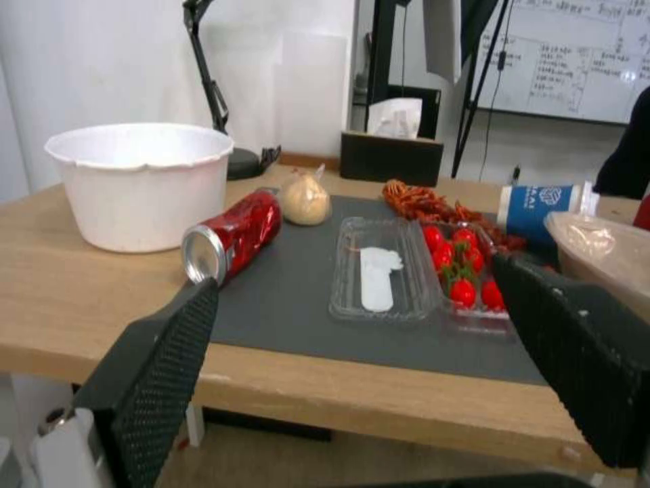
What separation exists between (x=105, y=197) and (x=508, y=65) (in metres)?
2.667

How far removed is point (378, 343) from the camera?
312 millimetres

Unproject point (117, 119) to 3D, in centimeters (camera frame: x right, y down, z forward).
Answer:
(-57.4, -26.4, 90.5)

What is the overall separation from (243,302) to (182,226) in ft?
0.460

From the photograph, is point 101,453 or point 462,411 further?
point 462,411

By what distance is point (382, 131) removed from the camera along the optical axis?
0.780m

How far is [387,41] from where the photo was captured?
35.93 inches

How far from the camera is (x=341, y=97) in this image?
2.573 feet

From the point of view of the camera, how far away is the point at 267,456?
112.3 cm

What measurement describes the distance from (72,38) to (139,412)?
1.090m

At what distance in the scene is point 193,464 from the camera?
1.085 m

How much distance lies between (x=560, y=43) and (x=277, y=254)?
2701 mm

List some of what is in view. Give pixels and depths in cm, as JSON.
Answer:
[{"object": "can", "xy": [231, 234], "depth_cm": 35.5}]

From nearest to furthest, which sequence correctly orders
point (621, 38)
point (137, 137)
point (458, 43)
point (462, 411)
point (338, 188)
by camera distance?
point (462, 411) < point (137, 137) < point (338, 188) < point (458, 43) < point (621, 38)

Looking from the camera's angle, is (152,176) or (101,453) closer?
(101,453)

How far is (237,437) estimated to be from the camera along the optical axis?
1169 mm

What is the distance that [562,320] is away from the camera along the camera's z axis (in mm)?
84

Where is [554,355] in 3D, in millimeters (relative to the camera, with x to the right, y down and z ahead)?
(62, 22, 88)
